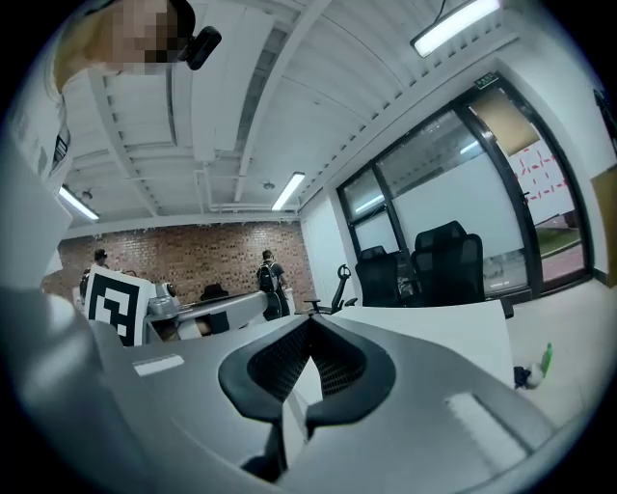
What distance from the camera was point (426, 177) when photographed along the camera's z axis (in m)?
1.60

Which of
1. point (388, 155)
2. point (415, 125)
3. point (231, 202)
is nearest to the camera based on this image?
point (415, 125)

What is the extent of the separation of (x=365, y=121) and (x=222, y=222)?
10.804 ft

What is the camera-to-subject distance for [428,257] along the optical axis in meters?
0.86

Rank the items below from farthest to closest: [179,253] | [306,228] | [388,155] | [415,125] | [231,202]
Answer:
[306,228], [231,202], [179,253], [388,155], [415,125]

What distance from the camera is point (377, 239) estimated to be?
2396 mm

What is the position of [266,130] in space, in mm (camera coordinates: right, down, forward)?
(-572, -1518, 1616)

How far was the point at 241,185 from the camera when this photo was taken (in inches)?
90.72

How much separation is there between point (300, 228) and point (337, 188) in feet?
4.88

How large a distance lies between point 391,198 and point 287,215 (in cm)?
249.4

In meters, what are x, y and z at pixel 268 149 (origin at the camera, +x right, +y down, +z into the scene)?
(-0.619, -1.442, 1.935)

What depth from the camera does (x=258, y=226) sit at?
11.034 feet

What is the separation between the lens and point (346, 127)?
1.80 meters

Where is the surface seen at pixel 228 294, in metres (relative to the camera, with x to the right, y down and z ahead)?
(-1.480, 0.923, 2.370)

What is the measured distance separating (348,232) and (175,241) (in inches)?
139.53

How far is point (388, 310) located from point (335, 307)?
0.91m

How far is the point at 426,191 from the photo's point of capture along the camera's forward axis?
163.7cm

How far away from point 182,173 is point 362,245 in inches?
135.60

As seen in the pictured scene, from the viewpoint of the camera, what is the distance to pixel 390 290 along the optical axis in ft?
4.66

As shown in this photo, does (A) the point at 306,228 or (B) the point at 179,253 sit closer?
(B) the point at 179,253

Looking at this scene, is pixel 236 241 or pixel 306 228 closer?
pixel 236 241

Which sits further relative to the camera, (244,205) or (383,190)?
(244,205)

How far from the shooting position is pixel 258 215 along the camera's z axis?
10.957 feet
